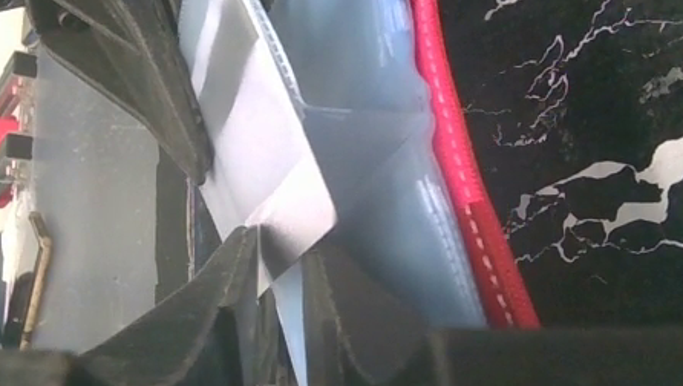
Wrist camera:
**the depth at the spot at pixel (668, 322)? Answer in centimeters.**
The spot at pixel (668, 322) appears at a camera distance of 17.6 centimeters.

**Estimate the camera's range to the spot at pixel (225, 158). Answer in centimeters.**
The spot at pixel (225, 158) sits 15.6 centimeters from the camera.

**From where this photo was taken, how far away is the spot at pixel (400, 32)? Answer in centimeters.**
In this image, the depth of the spot at pixel (400, 32) is roughly 12.8 centimeters.

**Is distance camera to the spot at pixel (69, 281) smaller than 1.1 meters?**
Yes.

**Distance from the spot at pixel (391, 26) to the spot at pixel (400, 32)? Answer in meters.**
The distance separating the spot at pixel (400, 32) and the spot at pixel (391, 26) is roughly 0.003 meters.

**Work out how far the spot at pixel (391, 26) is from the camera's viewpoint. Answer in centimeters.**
The estimated depth of the spot at pixel (391, 26) from the camera is 13.0 centimeters.

